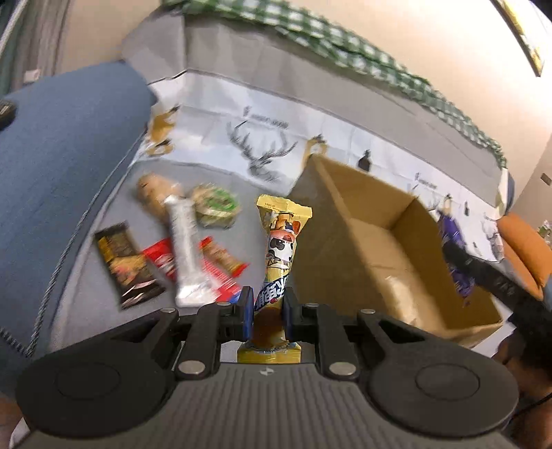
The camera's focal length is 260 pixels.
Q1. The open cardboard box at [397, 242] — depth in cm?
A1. 51.9

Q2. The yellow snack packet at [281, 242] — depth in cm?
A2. 14.8

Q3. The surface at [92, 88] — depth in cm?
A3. 24.5

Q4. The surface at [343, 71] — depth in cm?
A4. 58.3

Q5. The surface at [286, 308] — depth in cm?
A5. 11.4

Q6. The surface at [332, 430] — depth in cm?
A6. 4.0

